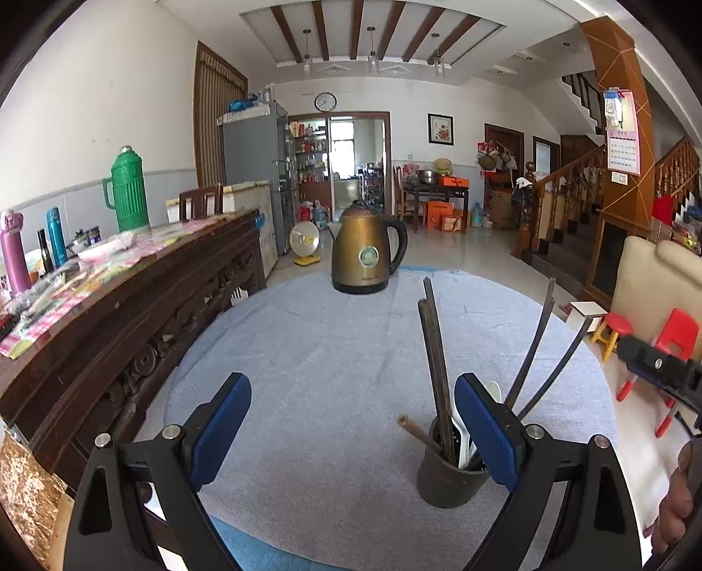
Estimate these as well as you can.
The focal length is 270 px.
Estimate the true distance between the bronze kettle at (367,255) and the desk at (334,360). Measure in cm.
About 29.6cm apart.
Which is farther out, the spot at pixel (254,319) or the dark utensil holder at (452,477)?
Farther: the spot at pixel (254,319)
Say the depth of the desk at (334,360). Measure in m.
Around 0.457m.
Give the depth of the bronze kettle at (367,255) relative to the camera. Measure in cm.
Close to 65.0cm.
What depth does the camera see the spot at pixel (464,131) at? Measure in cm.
Around 382.9cm.
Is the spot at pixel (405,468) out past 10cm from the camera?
yes
